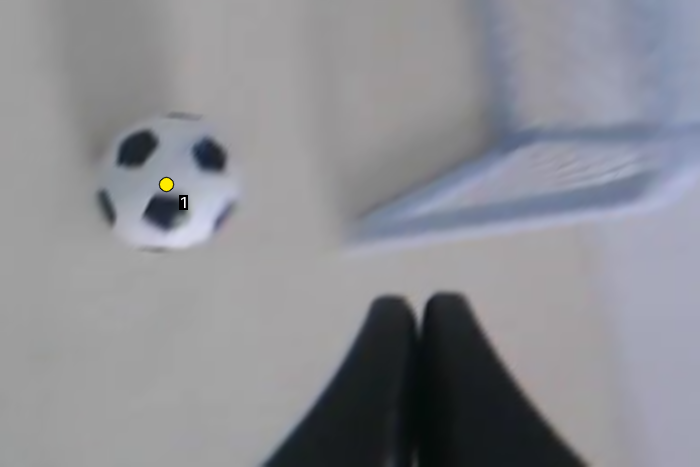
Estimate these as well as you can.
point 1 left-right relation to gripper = left
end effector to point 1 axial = 121 millimeters
